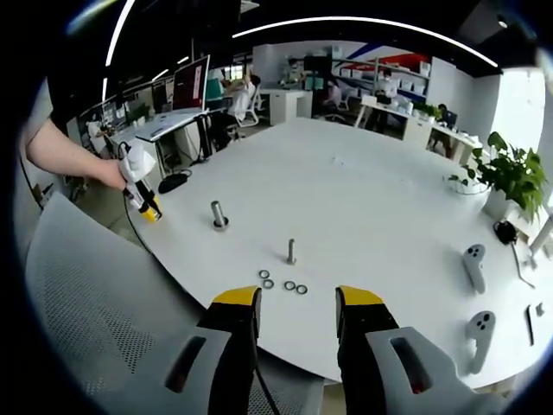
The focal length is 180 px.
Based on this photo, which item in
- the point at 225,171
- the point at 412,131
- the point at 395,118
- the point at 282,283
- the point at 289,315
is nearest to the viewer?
the point at 289,315

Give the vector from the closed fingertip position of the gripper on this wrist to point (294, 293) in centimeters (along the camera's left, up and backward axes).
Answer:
(0.6, -7.9, -13.7)

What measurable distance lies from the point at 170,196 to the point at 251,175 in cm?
26.2

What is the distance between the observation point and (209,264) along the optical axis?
301 mm

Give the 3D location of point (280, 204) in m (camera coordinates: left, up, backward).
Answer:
(0.025, 0.008, -0.433)

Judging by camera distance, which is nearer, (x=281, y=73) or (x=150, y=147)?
(x=150, y=147)

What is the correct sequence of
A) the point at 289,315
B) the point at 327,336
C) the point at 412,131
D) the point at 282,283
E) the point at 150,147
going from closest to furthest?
1. the point at 327,336
2. the point at 289,315
3. the point at 282,283
4. the point at 150,147
5. the point at 412,131

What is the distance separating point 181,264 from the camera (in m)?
0.29

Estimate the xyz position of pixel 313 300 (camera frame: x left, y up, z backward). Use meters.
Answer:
(-0.034, -0.142, -0.255)

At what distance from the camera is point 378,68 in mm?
3499

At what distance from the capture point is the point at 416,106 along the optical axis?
2.24 m

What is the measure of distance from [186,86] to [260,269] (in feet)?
2.75

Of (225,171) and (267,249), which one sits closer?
(267,249)

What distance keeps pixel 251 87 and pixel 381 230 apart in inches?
109.59

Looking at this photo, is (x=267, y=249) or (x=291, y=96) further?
(x=291, y=96)

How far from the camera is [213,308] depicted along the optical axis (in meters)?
0.08

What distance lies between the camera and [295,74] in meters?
3.84

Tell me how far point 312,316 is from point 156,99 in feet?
19.23

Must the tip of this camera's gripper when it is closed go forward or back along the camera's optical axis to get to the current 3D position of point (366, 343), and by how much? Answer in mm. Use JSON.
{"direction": "back", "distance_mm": 75}

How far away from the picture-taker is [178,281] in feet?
0.87

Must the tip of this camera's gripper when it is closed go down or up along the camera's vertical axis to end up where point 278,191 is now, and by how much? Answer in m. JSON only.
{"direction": "up", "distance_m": 0.098}

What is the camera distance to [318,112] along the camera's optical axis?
385.8 cm

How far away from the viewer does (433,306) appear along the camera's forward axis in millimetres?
217

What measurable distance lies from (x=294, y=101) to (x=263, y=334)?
3.96 meters

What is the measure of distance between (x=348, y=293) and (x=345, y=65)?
5.96 m

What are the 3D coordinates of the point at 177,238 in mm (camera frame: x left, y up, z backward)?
(250, -67, -344)

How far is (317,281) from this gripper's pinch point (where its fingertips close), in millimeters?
170
